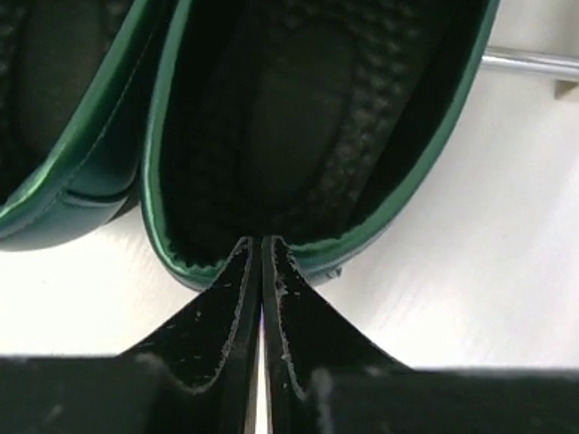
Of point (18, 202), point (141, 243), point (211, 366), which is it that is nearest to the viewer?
point (211, 366)

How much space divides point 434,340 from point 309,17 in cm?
14.4

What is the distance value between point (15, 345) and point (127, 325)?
0.049m

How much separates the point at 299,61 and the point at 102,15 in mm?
71

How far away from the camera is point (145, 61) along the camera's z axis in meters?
0.163

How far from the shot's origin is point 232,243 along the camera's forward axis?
8.07 inches

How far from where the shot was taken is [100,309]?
250 mm

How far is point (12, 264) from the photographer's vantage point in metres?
0.248

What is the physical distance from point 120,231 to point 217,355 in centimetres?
18.0

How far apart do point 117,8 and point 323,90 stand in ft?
0.256

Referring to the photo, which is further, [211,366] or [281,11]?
[281,11]

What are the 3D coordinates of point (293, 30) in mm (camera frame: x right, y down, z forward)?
(1, -65, 200)

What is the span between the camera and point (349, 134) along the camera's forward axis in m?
0.206

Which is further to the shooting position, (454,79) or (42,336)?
(42,336)

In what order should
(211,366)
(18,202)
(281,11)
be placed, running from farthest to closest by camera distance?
(281,11), (18,202), (211,366)

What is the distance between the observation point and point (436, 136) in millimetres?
147

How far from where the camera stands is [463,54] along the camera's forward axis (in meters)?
0.160

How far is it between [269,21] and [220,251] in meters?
0.081

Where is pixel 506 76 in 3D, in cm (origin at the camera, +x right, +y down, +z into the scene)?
(9.4, -6.1, 25.0)

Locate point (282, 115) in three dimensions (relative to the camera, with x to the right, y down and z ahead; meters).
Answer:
(-0.002, -0.036, 0.205)

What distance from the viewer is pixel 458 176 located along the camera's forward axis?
251 millimetres

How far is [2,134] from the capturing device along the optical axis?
8.05 inches

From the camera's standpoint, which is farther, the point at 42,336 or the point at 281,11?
the point at 42,336
